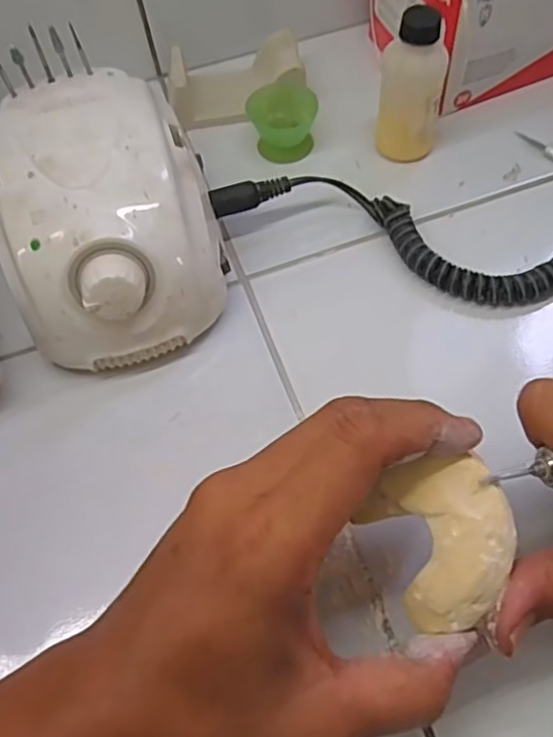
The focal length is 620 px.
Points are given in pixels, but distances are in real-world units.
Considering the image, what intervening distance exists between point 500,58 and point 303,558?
0.337 m

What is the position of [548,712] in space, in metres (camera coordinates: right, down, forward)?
(0.103, 0.130, 0.242)

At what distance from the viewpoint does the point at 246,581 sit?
186 millimetres

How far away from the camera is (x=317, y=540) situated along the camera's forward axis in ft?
0.618

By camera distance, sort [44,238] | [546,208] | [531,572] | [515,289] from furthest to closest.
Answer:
[546,208], [515,289], [44,238], [531,572]

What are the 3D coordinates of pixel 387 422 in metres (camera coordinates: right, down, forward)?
(0.035, 0.017, 0.196)

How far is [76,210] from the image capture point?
0.281 m

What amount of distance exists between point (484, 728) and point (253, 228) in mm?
269

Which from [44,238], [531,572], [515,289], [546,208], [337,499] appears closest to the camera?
[337,499]

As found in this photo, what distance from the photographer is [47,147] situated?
0.958ft

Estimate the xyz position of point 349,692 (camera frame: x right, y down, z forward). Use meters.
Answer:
(0.023, 0.103, 0.205)

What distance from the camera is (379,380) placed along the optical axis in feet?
1.042

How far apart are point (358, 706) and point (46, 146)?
10.45 inches

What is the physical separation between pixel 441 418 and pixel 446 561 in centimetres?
5.0

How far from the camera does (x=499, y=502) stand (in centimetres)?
21.4

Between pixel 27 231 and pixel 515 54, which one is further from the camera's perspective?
pixel 515 54

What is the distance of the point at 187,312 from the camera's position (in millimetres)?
306

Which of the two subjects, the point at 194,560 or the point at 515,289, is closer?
the point at 194,560

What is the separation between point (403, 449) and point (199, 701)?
9.9cm

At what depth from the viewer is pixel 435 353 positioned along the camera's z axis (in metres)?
0.321

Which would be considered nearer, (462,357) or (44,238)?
(44,238)

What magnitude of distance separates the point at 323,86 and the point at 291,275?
161 mm

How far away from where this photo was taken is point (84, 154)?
0.291m
